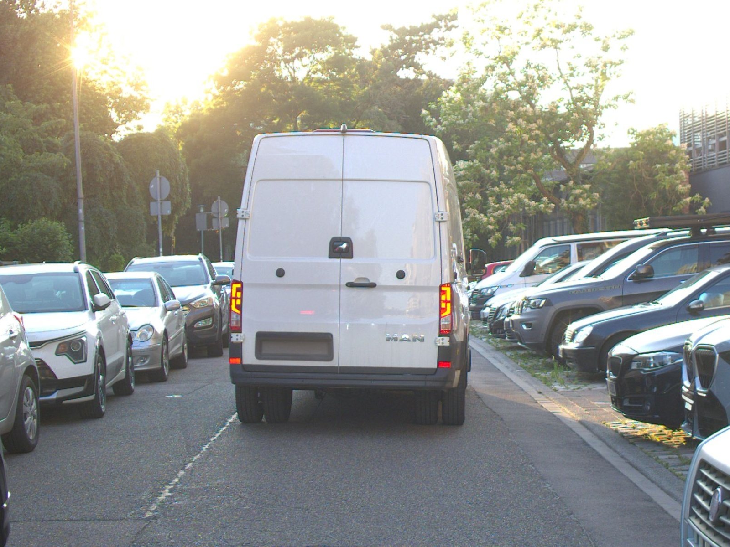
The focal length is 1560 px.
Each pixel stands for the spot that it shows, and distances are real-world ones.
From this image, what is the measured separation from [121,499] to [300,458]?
2213 mm

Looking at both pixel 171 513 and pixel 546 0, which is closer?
pixel 171 513

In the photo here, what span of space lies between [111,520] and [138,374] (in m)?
8.37

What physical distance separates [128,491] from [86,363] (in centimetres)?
444

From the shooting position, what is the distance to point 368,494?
33.0 feet

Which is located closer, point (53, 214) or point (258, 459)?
point (258, 459)

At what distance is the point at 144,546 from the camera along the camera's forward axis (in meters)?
8.42

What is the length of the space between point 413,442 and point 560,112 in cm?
5355

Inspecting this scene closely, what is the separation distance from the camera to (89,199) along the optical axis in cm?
4652

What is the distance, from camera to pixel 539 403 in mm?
16941

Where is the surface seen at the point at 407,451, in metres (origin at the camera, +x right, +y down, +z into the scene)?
(0.33, 1.40, 12.36)

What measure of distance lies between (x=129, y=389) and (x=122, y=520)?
28.1 feet

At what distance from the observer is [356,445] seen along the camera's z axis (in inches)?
500

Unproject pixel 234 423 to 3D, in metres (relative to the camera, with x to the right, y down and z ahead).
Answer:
(-1.20, 1.37, 14.39)

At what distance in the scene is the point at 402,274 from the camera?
12926mm

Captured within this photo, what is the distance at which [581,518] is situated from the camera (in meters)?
9.21

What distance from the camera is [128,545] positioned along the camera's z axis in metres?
8.45

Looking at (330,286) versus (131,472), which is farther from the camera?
(330,286)

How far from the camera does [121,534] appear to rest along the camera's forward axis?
8.76 meters

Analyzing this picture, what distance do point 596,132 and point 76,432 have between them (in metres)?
51.6

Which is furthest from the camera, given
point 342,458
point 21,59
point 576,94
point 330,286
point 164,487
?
point 576,94

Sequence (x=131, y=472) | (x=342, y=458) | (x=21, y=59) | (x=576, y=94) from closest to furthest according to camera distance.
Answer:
1. (x=131, y=472)
2. (x=342, y=458)
3. (x=21, y=59)
4. (x=576, y=94)

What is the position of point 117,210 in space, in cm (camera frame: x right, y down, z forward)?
(-731, -185, 4637)
